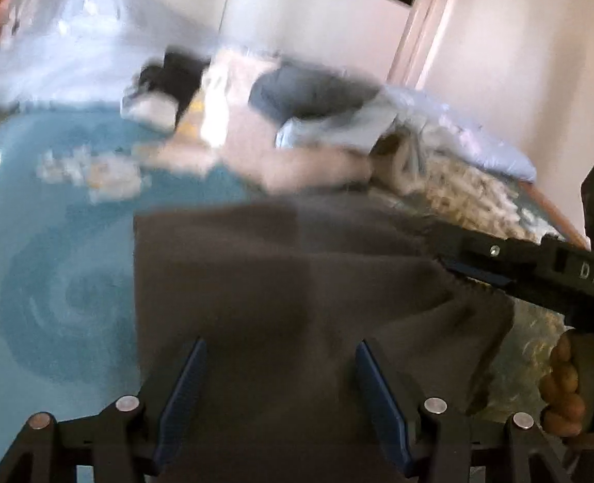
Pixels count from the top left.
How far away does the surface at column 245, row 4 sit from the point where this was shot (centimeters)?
136.6
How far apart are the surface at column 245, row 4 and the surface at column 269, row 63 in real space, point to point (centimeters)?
134.2
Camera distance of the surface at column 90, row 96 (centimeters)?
47.2
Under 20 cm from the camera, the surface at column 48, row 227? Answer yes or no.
No.
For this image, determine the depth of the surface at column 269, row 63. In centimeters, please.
48.8
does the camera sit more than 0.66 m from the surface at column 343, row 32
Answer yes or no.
Yes.
